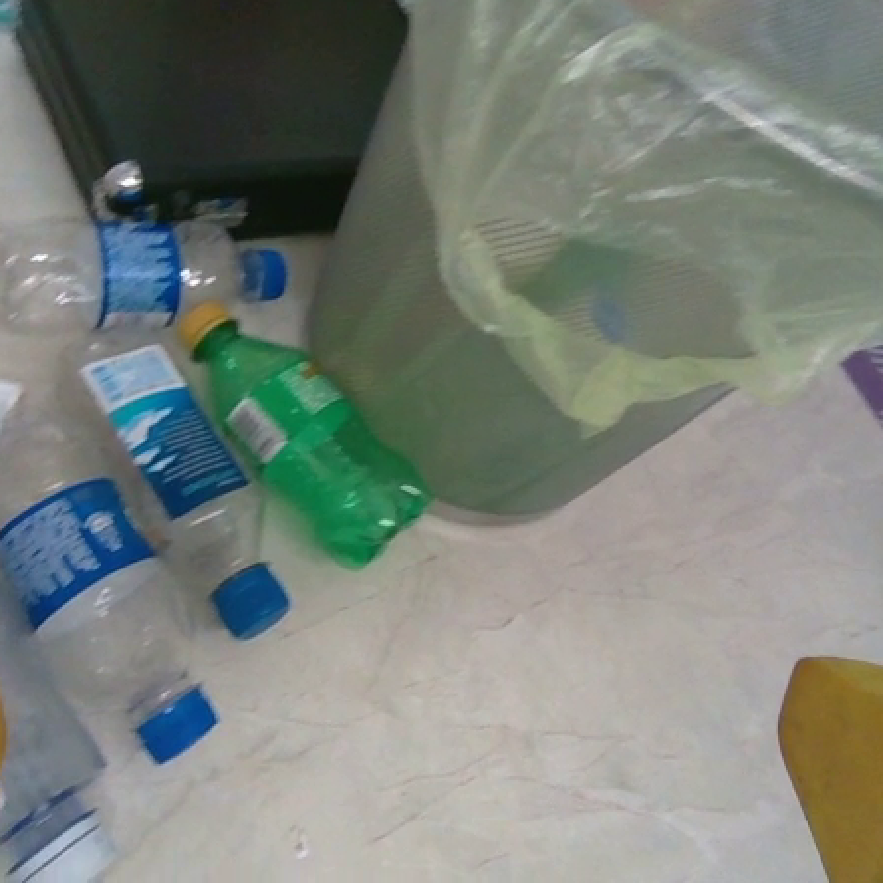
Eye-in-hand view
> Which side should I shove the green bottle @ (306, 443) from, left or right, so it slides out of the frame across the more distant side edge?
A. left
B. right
A
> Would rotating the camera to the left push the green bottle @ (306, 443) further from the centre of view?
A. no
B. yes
A
